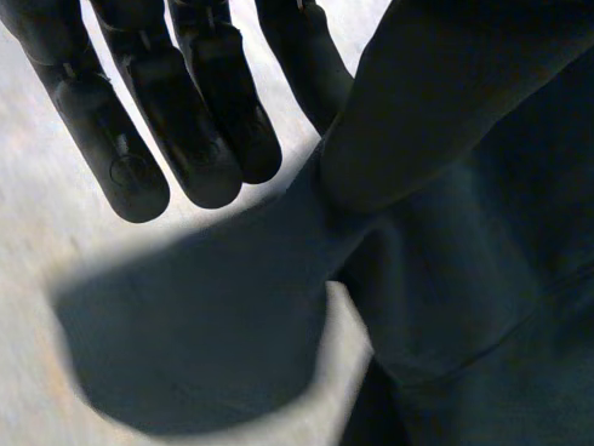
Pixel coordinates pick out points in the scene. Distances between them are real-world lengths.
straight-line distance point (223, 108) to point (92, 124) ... 3.7cm
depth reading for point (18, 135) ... 67.8cm
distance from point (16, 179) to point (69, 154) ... 8.0cm
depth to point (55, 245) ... 59.5cm
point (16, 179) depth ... 64.1cm
